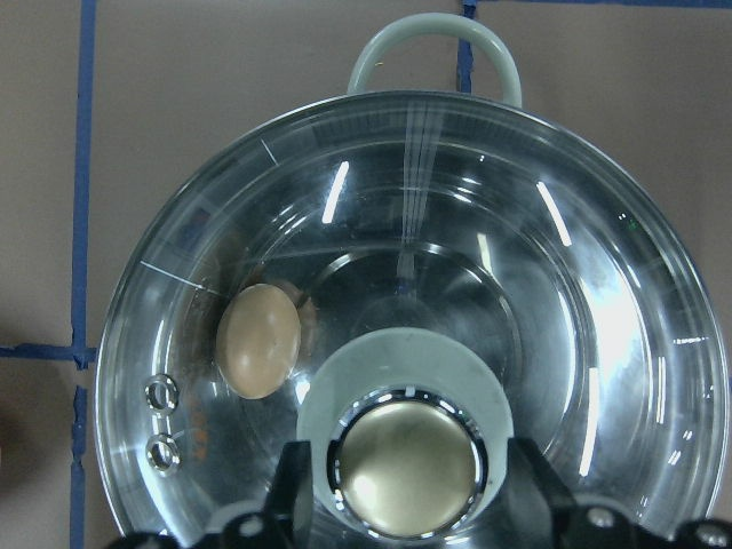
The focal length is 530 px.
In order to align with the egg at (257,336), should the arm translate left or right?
Left.
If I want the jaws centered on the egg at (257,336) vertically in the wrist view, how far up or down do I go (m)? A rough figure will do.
0.02 metres up.
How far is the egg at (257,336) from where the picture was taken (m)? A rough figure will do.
Around 0.26 metres.
